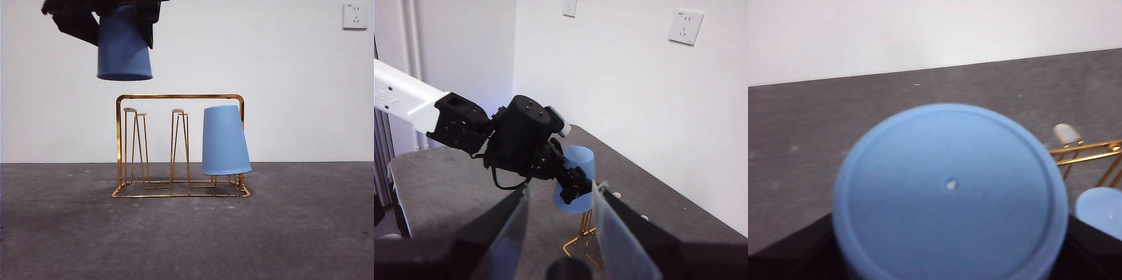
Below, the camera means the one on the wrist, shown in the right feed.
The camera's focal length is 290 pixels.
> Tell me how far it is between the racked cup at (1110,215) and point (1044,232). [inches]
It comes to 8.3 inches.
> Tell me how far it is between point (962,256) and point (995,236). [inches]
It comes to 0.3 inches.
> Tell me how far it is between point (993,2) and point (837,20). [inches]
It comes to 11.8 inches.
> Tell me how far it is between point (1095,223) and point (1065,47). [inches]
It comes to 22.0 inches.
> What's the camera depth reading for point (1095,223), in inches?
I'd say 9.0 inches.
> Ranking the racked cup at (1110,215) and point (962,256) by distance from the camera, which comes out farther?
My answer is the racked cup at (1110,215).
> What is the distance between the camera and point (993,2), in inches?
Roughly 22.2 inches.
> Need to know the nearer one: point (1044,232) or point (837,20).
The nearer one is point (1044,232).
